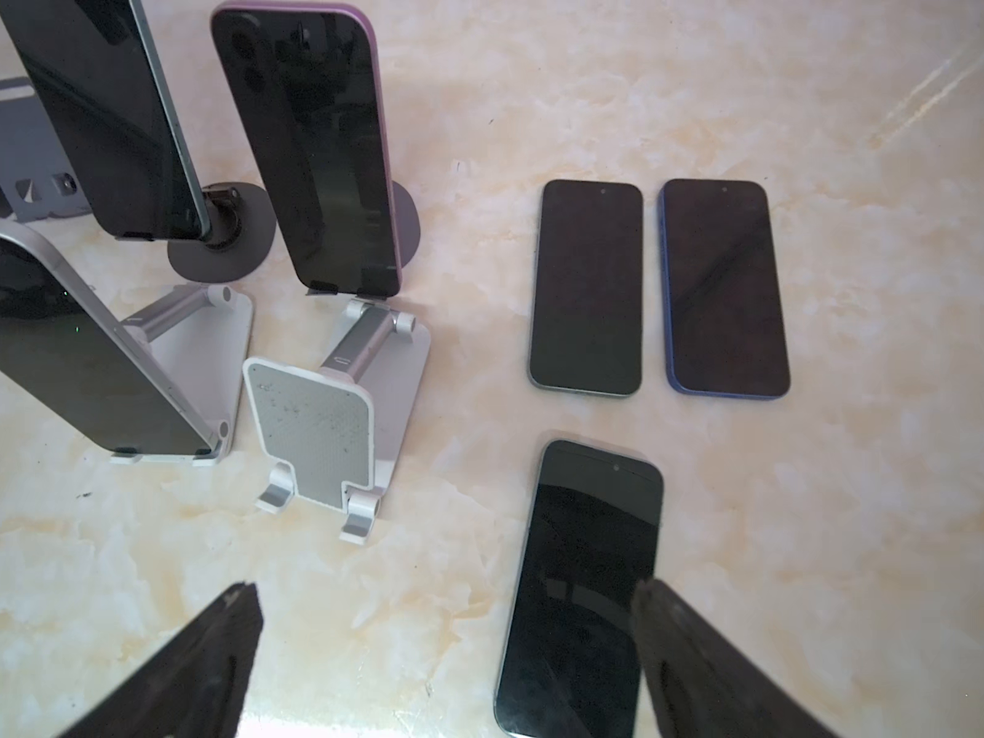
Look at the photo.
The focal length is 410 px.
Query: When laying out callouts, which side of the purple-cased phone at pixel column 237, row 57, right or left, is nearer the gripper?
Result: Right.
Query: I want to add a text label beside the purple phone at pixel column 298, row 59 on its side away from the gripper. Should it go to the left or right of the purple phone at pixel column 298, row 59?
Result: Left.
